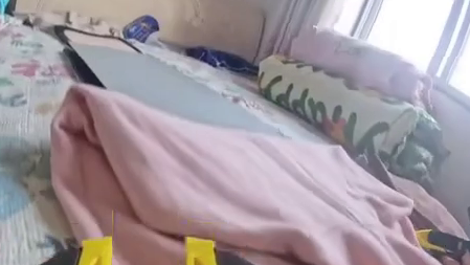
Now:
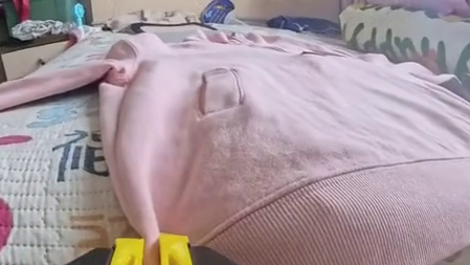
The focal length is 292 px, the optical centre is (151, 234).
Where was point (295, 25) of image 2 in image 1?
[213, 59]
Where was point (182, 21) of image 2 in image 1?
[106, 32]
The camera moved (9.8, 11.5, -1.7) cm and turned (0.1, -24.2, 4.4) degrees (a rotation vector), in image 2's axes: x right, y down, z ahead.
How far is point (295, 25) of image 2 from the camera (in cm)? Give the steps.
Same point in image 1: (213, 59)
Lens distortion: too large to triangulate
Depth ≈ 157.7 cm
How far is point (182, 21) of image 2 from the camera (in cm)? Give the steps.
Same point in image 1: (106, 32)
Lens distortion: too large to triangulate
Depth ≈ 166.2 cm
